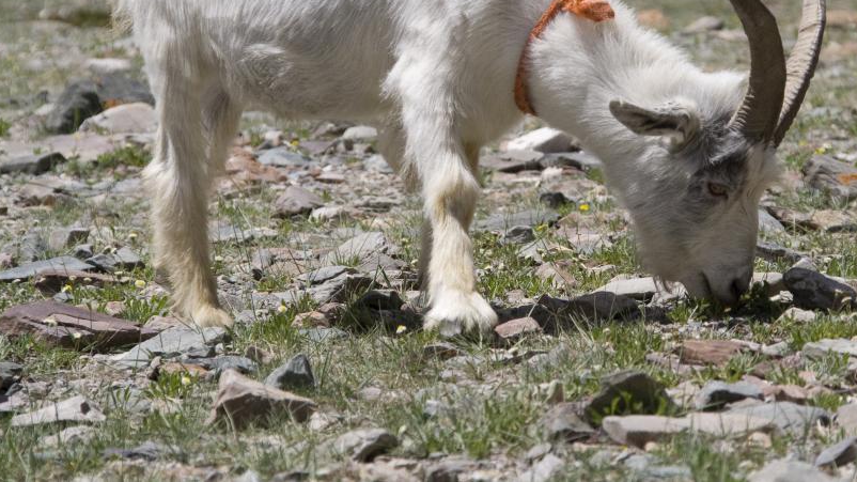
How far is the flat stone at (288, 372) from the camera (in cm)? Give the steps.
Endpoints: (265, 380), (315, 380)
True span ≈ 16.7 cm
Span in pixels = 315 − 265 = 50 px
Focal length ≈ 2980 px
Distance from the camera = focal length × true span / span in pixels = 2980 × 16.7 / 50 = 995.3 cm
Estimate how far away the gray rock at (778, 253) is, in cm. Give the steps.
Endpoints: (757, 244), (806, 257)
True span ≈ 24.1 cm
Span in pixels = √((806 − 757)² + (257 − 244)²) = 51 px
Distance from the camera = focal length × true span / span in pixels = 2980 × 24.1 / 51 = 1408.2 cm
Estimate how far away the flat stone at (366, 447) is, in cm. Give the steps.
Endpoints: (335, 449), (398, 439)
True span ≈ 19.1 cm
Span in pixels = √((398 − 335)² + (449 − 439)²) = 64 px
Distance from the camera = focal length × true span / span in pixels = 2980 × 19.1 / 64 = 889.3 cm
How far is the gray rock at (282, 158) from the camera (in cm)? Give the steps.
Endpoints: (256, 158), (307, 160)
True span ≈ 32.6 cm
Span in pixels = √((307 − 256)² + (160 − 158)²) = 51 px
Distance from the camera = focal length × true span / span in pixels = 2980 × 32.6 / 51 = 1904.9 cm
